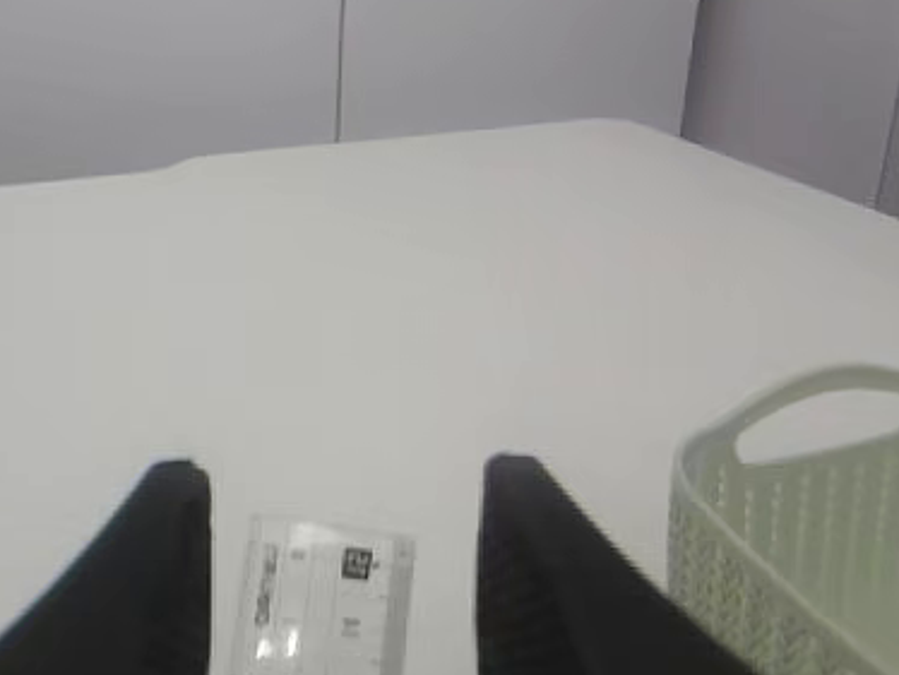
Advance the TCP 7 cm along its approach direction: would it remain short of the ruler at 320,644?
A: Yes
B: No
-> B
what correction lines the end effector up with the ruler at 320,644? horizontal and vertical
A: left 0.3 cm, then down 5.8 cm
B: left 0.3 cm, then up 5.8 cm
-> A
